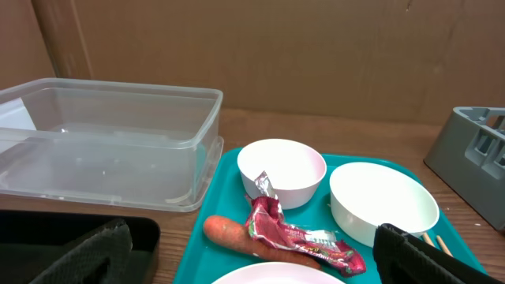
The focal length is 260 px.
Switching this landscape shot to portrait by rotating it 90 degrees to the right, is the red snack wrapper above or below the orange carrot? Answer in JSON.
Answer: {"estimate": "below"}
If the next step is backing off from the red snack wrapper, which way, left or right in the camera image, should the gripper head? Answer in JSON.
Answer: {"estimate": "left"}
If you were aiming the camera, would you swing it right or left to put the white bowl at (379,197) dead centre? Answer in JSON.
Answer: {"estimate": "right"}
